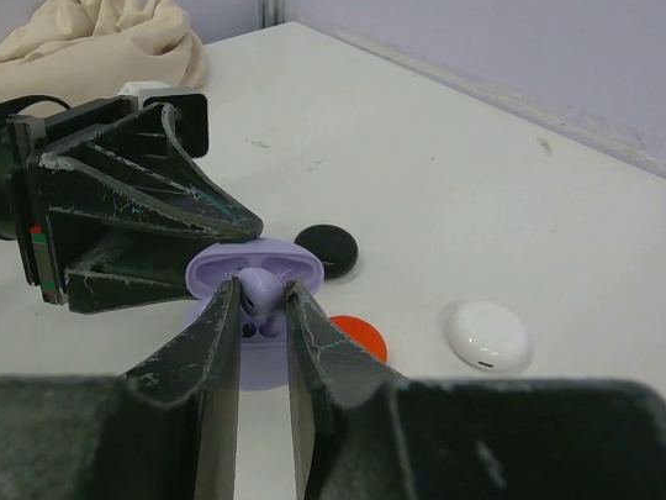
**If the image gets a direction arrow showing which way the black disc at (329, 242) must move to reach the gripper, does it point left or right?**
Left

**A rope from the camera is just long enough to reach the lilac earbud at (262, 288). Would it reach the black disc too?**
No

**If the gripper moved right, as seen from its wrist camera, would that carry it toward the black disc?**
Yes

